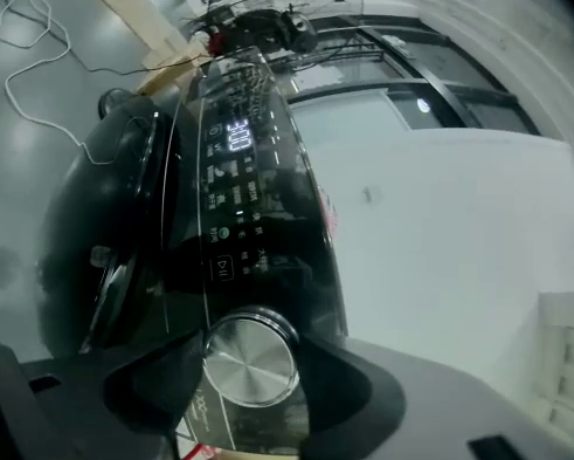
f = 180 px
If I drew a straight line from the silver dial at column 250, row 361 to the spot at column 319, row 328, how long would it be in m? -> 0.054
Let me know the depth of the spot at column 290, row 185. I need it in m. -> 0.138
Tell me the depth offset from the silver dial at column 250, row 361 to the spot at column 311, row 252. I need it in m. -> 0.036
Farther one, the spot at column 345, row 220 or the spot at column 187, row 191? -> spot at column 345, row 220
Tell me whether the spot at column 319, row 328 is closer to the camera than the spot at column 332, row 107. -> yes
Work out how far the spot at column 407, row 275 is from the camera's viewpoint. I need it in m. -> 0.767
